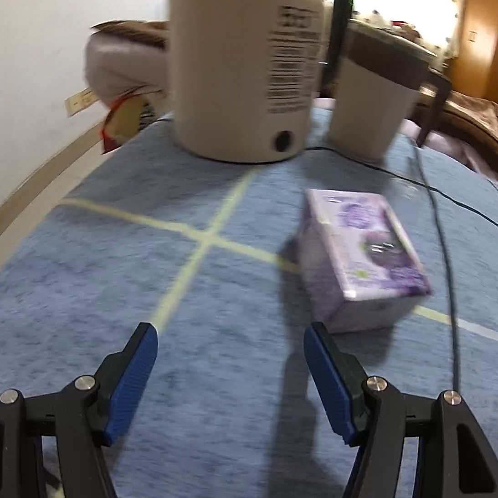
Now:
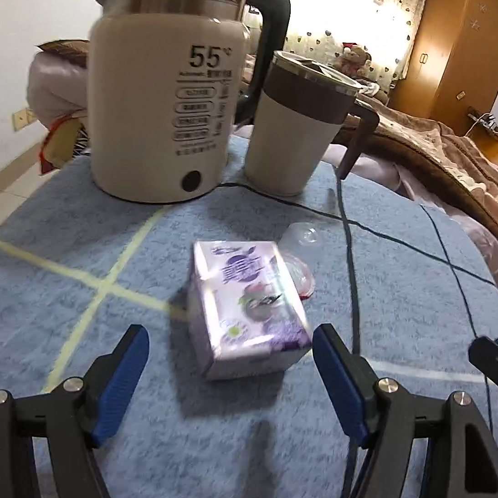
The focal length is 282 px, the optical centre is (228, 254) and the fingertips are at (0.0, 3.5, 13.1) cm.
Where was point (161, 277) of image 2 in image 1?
[266, 230]
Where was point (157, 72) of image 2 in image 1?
[247, 31]
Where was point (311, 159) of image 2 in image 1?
[392, 125]
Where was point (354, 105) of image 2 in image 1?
[429, 73]
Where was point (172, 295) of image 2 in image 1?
[281, 247]
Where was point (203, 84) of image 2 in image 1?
[294, 44]
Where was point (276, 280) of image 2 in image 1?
[392, 229]
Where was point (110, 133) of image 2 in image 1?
[196, 93]
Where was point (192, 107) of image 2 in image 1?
[283, 65]
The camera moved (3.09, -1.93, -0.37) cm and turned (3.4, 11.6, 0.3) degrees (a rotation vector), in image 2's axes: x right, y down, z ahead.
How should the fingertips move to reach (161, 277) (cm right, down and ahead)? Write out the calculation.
In image 1: (266, 230)
Lens distortion: small
Without the rotation = (266, 230) rotated by (-3.4, -11.6, -0.3) degrees = (209, 247)
Disparity in x = 209 - 161 = 48 px
Pixels from centre = 209 - 228 = -19 px
Depth = (focal length * move right - pixels from centre * move ahead) / disparity = (282 * 3.09 - (-19) * (-0.37)) / 48 = (871.38 - 7.03) / 48 = 864.35 / 48 = 18.0 cm
Right of the camera = (x - centre x) * depth / focal length = (161 - 228) * 18.0 / 282 = -4.3 cm
Down from the camera = (y - centre y) * depth / focal length = (277 - 254) * 18.0 / 282 = 1.5 cm
From the fingertips = (right, down, depth) - fingertips = (-4.3, 1.5, 18.0) - (0.0, 3.5, 13.1) = (-4.3, -2.0, 4.9) cm
Between the fingers? no
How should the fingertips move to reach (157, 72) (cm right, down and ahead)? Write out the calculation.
In image 1: (247, 31)
Lens distortion: too large to triangulate
Estimated depth: about 15.6 cm
Right of the camera: about -4.8 cm
Down from the camera: about -12.3 cm
From the fingertips = (right, down, depth) - fingertips = (-4.8, -12.3, 15.6) - (0.0, 3.5, 13.1) = (-4.8, -15.8, 2.5) cm
Between the fingers? no
